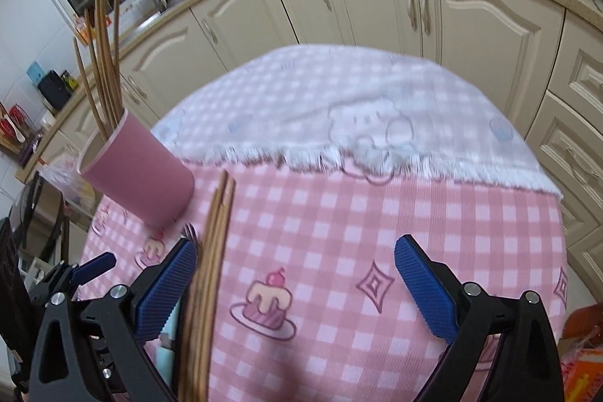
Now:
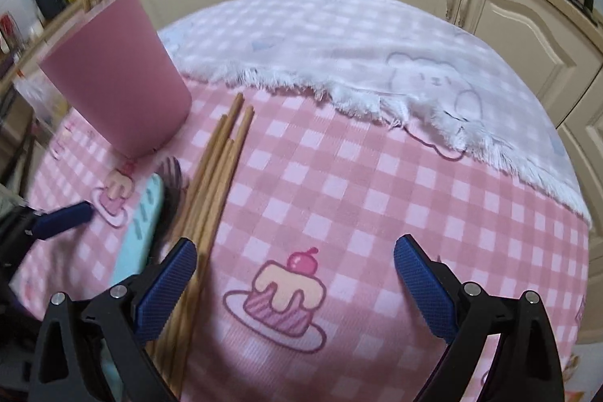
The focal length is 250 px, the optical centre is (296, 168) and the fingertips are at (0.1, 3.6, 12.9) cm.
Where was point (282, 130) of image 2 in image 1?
[256, 191]
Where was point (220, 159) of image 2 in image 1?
[217, 219]
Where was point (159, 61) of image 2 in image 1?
[164, 159]
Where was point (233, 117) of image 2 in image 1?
[221, 188]
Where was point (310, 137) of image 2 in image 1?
[273, 192]
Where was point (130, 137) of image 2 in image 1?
[155, 213]
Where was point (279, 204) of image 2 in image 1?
[258, 243]
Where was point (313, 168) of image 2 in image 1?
[277, 214]
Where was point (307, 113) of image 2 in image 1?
[270, 175]
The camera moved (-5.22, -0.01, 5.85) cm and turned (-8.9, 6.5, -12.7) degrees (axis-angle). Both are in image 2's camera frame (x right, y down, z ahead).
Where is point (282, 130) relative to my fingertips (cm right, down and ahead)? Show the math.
In image 1: (256, 191)
Lens distortion: small
Without the rotation = (256, 191) rotated by (8.9, -6.5, 12.7) degrees = (227, 140)
Parallax in x = 227 - 282 = -55 px
Pixels from centre = 227 - 296 = -69 px
Depth = (focal length × move right - pixels from centre × move ahead) / parallax = (250 × (-5.22) - (-69) × 5.85) / (-55) = (-1305 - (-403.65)) / (-55) = -901.35 / (-55) = 16.4 cm
Right of the camera = (x - centre x) × depth / focal length = (282 - 296) × 16.4 / 250 = -0.9 cm
Down from the camera = (y - centre y) × depth / focal length = (130 - 168) × 16.4 / 250 = -2.5 cm
Offset = (right, down, depth) - fingertips = (-0.9, -2.5, 16.4) - (0.1, 3.6, 12.9) = (-1.0, -6.1, 3.5) cm
Would the fingertips close on that exact spot? no
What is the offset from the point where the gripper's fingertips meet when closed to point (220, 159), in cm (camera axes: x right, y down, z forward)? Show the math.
In image 1: (217, 219)
Lens distortion: too large to triangulate
Depth by eye ≈ 15.2 cm
Right of the camera ≈ -4.8 cm
Down from the camera ≈ -0.6 cm
Offset = (right, down, depth) - fingertips = (-4.8, -0.6, 15.2) - (0.1, 3.6, 12.9) = (-4.9, -4.2, 2.3) cm
Would the fingertips close on that exact spot? no
